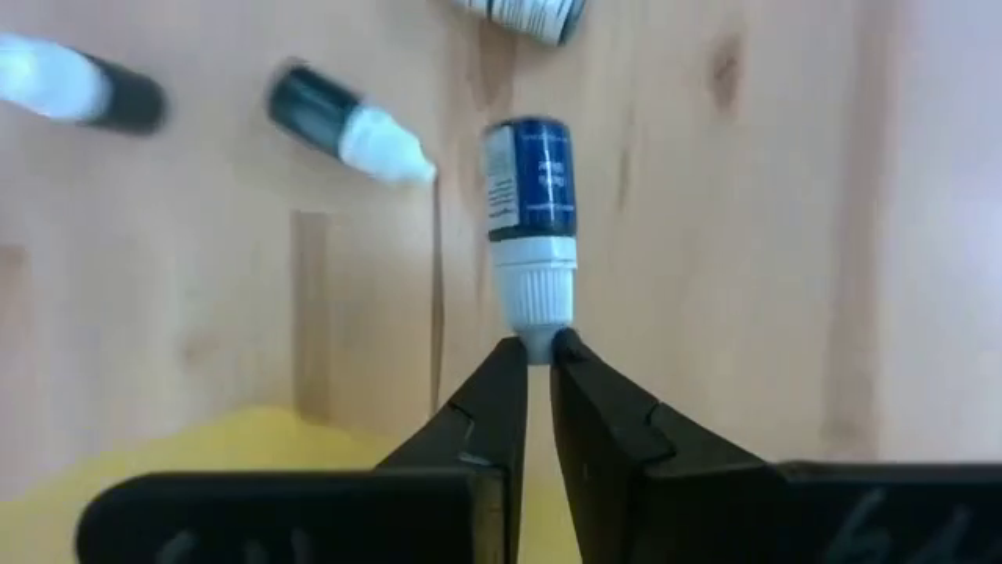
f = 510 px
Quick check: width of the small blue-labelled bottle at pixel [526, 143]? A rough figure will do.
=> 2 cm
Figure out the length of the small blue-labelled bottle at pixel [526, 143]. A rough figure will do.
=> 5 cm
Give me the depth of the small blue-labelled bottle at pixel [526, 143]. A rough figure will do.
=> 11 cm
